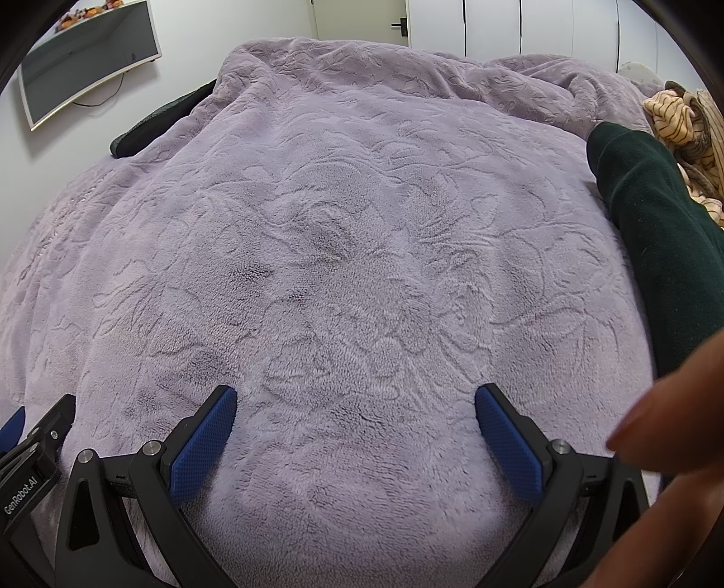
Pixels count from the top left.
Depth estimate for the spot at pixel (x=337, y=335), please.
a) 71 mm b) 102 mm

b)

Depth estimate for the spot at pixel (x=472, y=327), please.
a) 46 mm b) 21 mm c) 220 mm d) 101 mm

d)

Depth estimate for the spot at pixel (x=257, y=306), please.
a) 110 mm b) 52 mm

a)

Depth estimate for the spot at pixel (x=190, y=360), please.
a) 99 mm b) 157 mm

a)

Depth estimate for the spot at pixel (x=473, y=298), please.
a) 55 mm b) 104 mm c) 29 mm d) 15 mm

b)

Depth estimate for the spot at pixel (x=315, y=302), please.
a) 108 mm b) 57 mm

a)

